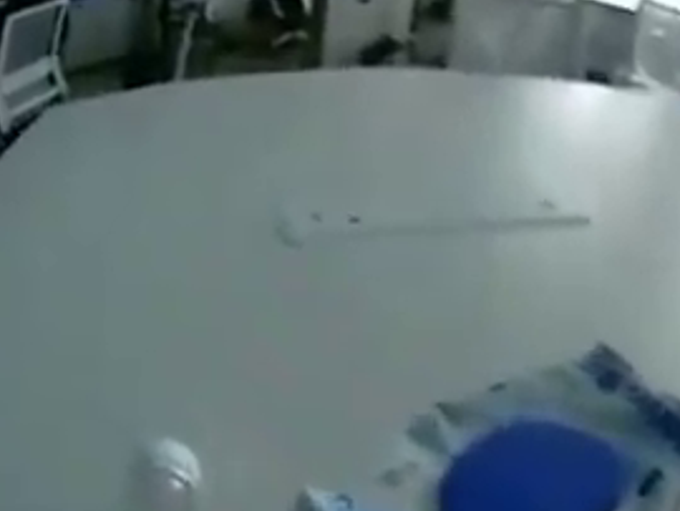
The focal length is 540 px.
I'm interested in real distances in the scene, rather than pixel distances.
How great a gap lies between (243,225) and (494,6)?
1.344 meters

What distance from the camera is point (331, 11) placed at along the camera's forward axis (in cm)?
277.8

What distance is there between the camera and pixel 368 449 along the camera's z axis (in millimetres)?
268

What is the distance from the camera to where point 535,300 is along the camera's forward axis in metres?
0.372

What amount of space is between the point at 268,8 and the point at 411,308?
4.828 metres

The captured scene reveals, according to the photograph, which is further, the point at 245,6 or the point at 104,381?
the point at 245,6

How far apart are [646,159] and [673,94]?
1.070 metres

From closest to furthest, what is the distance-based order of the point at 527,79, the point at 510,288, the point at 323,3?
1. the point at 510,288
2. the point at 527,79
3. the point at 323,3

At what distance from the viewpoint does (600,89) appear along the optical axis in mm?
1016

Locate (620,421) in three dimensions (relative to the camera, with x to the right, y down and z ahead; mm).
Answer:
(155, 93, 258)

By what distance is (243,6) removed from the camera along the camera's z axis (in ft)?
14.710

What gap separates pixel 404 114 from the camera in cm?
73.8

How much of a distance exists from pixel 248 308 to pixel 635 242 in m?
0.357

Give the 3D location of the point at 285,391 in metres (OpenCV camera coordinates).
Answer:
(-0.034, 0.076, 0.306)

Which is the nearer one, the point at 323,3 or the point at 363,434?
the point at 363,434

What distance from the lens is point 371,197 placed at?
51.1cm

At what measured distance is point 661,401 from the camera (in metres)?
0.256
